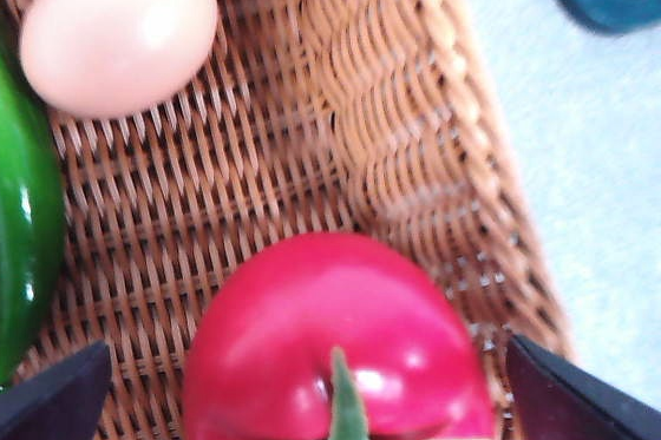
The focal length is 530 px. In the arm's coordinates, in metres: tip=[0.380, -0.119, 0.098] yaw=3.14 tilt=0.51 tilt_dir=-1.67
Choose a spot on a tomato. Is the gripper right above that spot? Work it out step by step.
Tomato: pixel (332, 372)
Going straight down, the gripper lands at: (315, 353)
Error right in the picture ≈ 0.003 m
Error up in the picture ≈ -0.004 m
Picture right, in the arm's axes = (cos(yaw), sin(yaw)) = (cos(3.14), sin(3.14)) = (-1.000, 0.002)
Picture up, in the arm's axes = (-sin(yaw), cos(yaw)) = (-0.002, -1.000)
Move = error right × picture right + error up × picture up = 0.003 × (-1.000, 0.002) + (-0.004) × (-0.002, -1.000) = (-0.003, 0.004) m
Target = tip + move = (0.380, -0.119) + (-0.003, 0.004) = (0.377, -0.115) m
Length of the move = √((-0.003)² + 0.004²) = 0.005 m
Lined up (within 0.02 m)? 0.005 < 0.02, so yes
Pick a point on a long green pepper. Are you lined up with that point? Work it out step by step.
Long green pepper: pixel (6, 177)
Going straight down, the gripper lands at: (315, 353)
Error right in the picture ≈ -0.088 m
Error up in the picture ≈ 0.048 m
Picture right, in the arm's axes = (cos(yaw), sin(yaw)) = (cos(3.14), sin(3.14)) = (-1.000, 0.002)
Picture up, in the arm's axes = (-sin(yaw), cos(yaw)) = (-0.002, -1.000)
Move = error right × picture right + error up × picture up = -0.088 × (-1.000, 0.002) + 0.048 × (-0.002, -1.000) = (0.088, -0.048) m
Target = tip + move = (0.380, -0.119) + (0.088, -0.048) = (0.468, -0.167) m
Length of the move = √(0.088² + (-0.048)²) = 0.100 m
Lined up (within 0.02 m)? 0.100 ≥ 0.02, so no
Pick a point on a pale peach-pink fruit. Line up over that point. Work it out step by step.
Pale peach-pink fruit: pixel (119, 31)
Going straight down, the gripper lands at: (315, 353)
Error right in the picture ≈ -0.054 m
Error up in the picture ≈ 0.089 m
Picture right, in the arm's axes = (cos(yaw), sin(yaw)) = (cos(3.14), sin(3.14)) = (-1.000, 0.002)
Picture up, in the arm's axes = (-sin(yaw), cos(yaw)) = (-0.002, -1.000)
Move = error right × picture right + error up × picture up = -0.054 × (-1.000, 0.002) + 0.089 × (-0.002, -1.000) = (0.054, -0.089) m
Target = tip + move = (0.380, -0.119) + (0.054, -0.089) = (0.434, -0.208) m
Length of the move = √(0.054² + (-0.089)²) = 0.104 m
Lined up already (within 0.02 m)? 0.104 ≥ 0.02, so no
